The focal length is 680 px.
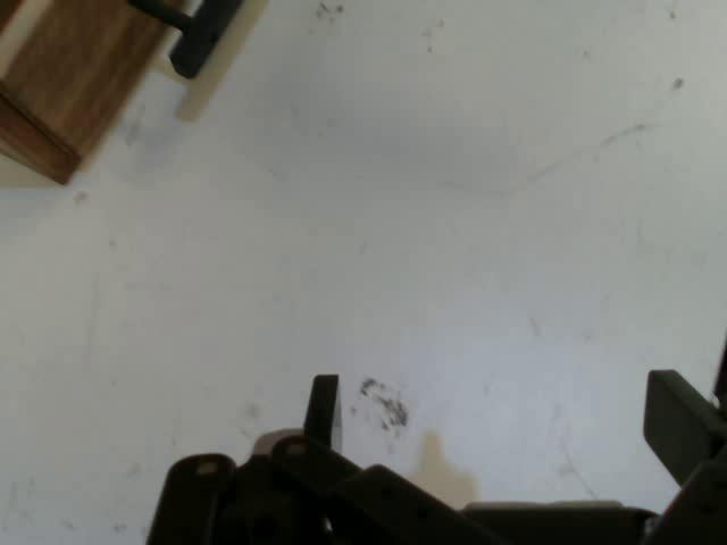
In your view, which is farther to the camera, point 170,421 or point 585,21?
point 585,21

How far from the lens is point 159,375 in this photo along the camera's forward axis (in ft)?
1.398

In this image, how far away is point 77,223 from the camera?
449 millimetres

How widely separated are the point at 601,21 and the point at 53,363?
1.388ft

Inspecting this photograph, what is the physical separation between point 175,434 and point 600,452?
0.836 ft

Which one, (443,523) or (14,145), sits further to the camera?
(14,145)

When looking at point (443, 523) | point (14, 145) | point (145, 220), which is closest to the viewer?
point (443, 523)

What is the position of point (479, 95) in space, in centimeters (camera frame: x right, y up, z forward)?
(7.7, 11.8, 46.2)

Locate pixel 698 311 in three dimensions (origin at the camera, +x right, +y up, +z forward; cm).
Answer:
(20.7, -2.5, 43.0)

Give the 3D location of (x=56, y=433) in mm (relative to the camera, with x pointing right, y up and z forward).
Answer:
(-186, -98, 420)

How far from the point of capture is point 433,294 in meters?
0.433

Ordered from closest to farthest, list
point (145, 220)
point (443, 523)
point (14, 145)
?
point (443, 523)
point (14, 145)
point (145, 220)

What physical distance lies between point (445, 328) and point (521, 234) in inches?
3.10

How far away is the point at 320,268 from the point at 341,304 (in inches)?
1.07

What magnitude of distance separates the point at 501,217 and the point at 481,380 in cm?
10.6

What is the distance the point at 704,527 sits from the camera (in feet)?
0.325

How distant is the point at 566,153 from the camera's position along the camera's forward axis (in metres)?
0.452

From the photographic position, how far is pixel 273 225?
0.446 m

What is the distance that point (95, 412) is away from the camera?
16.60 inches

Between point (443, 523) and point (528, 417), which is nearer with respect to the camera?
point (443, 523)

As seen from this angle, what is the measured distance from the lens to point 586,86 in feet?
1.516

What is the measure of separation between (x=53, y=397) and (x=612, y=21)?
1.441 ft

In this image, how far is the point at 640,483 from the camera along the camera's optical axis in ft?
1.340
